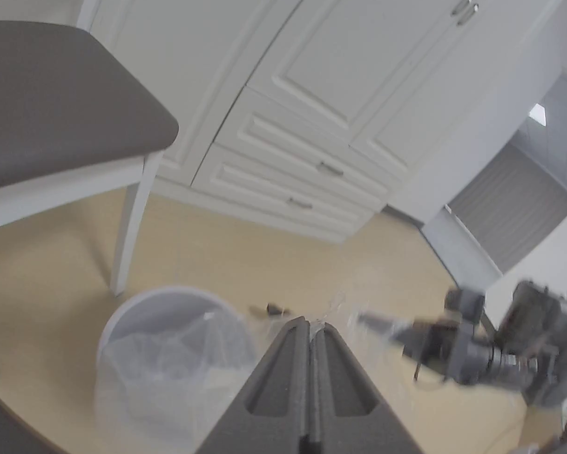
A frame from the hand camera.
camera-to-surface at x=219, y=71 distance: 1.7 feet
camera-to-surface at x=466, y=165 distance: 6.2 feet
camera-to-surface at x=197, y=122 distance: 2.0 feet
